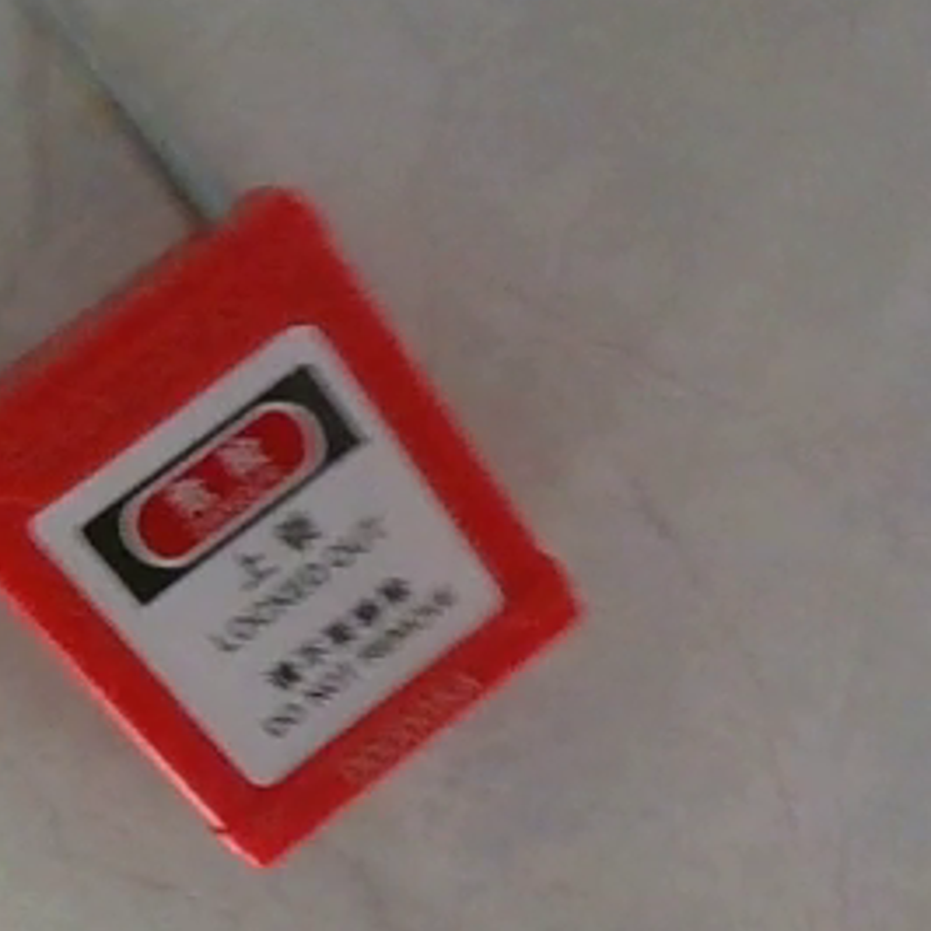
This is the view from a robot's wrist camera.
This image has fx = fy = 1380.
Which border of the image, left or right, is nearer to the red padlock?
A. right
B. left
B
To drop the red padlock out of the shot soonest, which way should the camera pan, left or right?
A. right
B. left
A
